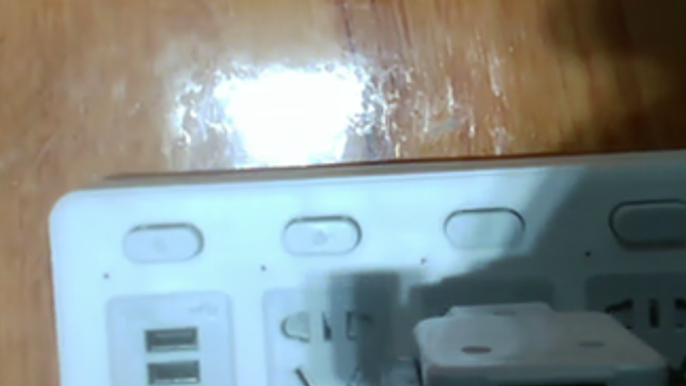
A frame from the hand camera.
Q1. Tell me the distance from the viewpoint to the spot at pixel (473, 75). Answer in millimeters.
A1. 274 mm

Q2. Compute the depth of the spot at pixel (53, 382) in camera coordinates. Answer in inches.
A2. 11.5 in

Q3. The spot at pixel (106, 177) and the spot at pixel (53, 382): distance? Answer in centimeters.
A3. 6.4 cm

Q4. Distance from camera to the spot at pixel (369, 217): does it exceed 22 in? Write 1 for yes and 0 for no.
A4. 0

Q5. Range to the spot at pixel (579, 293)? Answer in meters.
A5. 0.245 m

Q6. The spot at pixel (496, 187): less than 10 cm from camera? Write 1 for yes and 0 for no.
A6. 0

